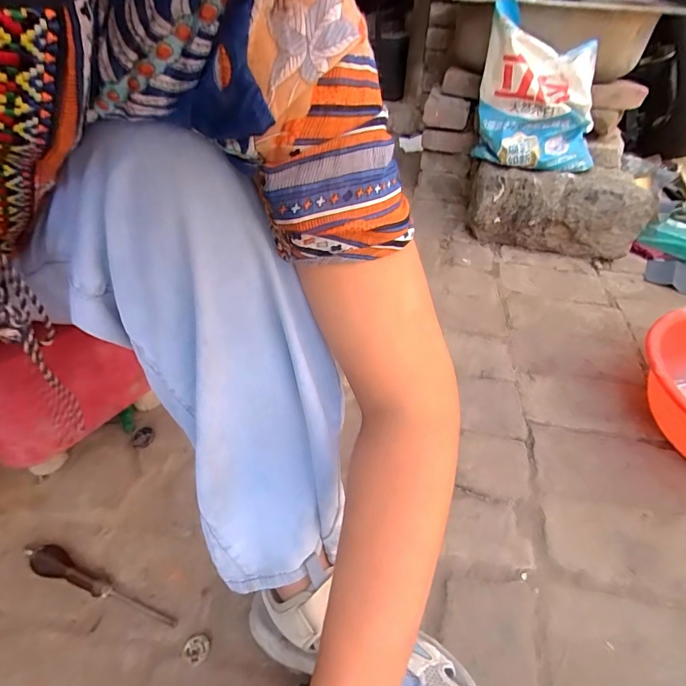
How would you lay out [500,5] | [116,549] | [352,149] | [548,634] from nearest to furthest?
[352,149] < [548,634] < [116,549] < [500,5]

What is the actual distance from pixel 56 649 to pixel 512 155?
1.178 meters

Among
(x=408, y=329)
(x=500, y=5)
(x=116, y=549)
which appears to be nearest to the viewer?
(x=408, y=329)

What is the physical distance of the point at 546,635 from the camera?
0.487 metres

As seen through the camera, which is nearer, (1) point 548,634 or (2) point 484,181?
(1) point 548,634

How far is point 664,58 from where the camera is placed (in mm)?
1421

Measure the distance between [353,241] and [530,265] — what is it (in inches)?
37.95

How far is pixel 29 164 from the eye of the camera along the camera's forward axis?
211 mm

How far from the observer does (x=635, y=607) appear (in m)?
0.514

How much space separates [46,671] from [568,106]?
4.152 feet

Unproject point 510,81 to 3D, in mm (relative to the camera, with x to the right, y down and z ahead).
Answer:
(374, -583, 965)

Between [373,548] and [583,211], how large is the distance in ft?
3.387

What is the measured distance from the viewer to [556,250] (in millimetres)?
1096

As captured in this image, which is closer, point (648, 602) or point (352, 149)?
point (352, 149)

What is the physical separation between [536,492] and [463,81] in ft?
3.386

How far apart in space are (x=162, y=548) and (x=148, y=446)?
15.2 centimetres

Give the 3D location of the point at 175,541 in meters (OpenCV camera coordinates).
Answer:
(-0.216, 0.255, 0.556)

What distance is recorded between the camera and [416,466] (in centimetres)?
26.1

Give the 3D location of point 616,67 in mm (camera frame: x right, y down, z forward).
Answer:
(714, -718, 1126)

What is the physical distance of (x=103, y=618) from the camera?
48.8 centimetres

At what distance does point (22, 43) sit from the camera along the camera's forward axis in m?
0.140

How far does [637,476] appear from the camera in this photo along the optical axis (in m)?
0.639

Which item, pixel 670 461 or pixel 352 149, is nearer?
pixel 352 149
